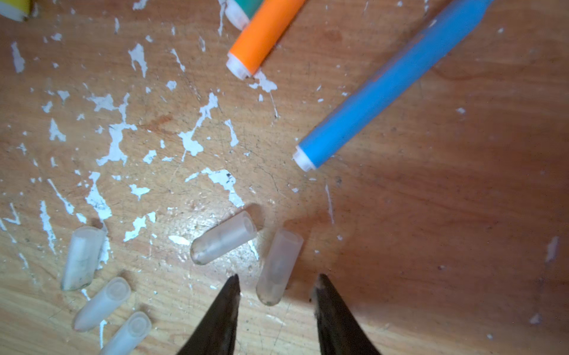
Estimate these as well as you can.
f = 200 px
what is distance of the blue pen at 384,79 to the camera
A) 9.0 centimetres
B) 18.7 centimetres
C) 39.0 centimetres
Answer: A
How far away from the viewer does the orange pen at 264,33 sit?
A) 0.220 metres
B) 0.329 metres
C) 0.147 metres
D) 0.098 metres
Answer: D
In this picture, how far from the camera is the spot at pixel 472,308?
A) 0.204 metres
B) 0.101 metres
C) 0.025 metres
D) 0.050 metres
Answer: B
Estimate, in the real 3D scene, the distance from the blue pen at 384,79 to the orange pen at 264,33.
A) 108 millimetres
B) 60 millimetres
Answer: B
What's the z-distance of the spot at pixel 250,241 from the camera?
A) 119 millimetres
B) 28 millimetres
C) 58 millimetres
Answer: A
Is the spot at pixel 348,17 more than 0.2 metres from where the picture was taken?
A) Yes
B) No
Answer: B
